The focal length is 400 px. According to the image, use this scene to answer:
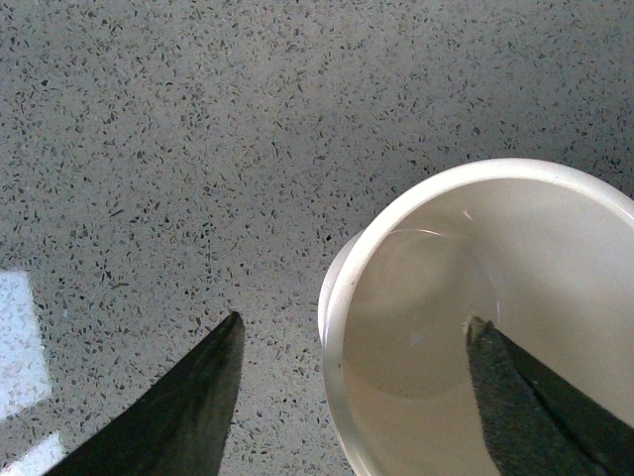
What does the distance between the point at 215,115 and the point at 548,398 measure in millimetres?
165

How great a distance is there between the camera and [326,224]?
0.586ft

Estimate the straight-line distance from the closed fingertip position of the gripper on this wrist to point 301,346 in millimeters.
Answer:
77

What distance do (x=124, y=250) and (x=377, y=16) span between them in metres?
0.161

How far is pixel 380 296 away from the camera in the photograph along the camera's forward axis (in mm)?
176

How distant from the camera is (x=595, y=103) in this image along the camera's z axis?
19.2 cm

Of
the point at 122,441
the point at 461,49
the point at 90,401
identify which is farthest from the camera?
the point at 461,49

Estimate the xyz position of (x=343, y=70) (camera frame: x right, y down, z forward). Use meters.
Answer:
(0.013, -0.081, 0.185)

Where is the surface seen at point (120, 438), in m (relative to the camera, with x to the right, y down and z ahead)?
(-0.031, 0.030, 0.061)

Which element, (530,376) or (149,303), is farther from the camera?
(149,303)

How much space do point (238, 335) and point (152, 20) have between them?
0.539ft

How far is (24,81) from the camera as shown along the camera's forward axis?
0.177 metres

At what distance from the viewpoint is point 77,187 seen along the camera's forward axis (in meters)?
0.174

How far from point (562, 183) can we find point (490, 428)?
6.0cm

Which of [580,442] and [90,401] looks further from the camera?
[90,401]

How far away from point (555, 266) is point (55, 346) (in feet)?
0.652

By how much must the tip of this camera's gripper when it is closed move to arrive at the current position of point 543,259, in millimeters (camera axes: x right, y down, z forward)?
(70, -16, 35)

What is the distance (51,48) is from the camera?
0.179m

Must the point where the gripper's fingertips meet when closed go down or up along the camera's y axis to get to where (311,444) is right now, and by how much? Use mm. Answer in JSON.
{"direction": "down", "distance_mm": 65}

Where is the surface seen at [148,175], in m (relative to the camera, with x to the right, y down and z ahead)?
(-0.075, -0.031, 0.176)

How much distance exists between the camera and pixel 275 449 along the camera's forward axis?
169 mm

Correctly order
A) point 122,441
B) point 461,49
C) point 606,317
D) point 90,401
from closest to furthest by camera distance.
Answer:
point 122,441
point 606,317
point 90,401
point 461,49

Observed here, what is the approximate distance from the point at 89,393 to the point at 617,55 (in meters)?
0.293

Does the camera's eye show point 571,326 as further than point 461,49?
No

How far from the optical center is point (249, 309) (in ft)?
0.569

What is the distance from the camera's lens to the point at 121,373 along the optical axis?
0.551 ft

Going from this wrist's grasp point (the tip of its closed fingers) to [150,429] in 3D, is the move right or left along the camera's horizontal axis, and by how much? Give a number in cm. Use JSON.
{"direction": "left", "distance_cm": 3.6}
